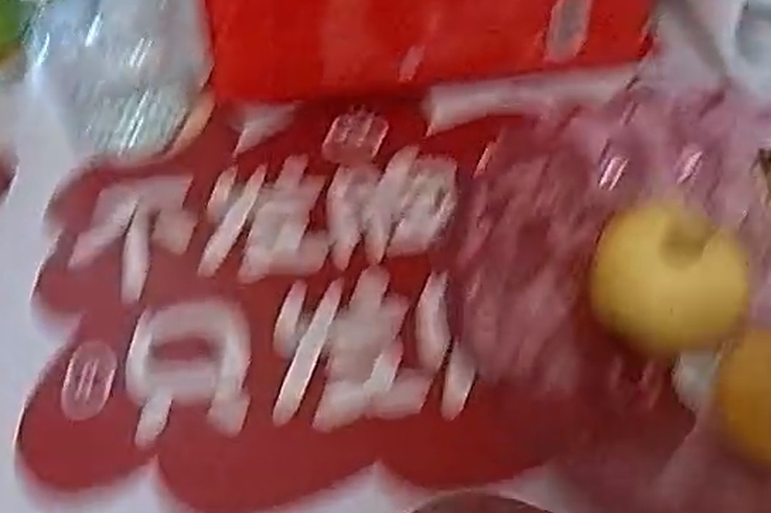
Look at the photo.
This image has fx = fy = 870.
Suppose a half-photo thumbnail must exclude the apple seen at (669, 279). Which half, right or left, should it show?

Left

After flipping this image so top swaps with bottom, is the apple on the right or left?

Right

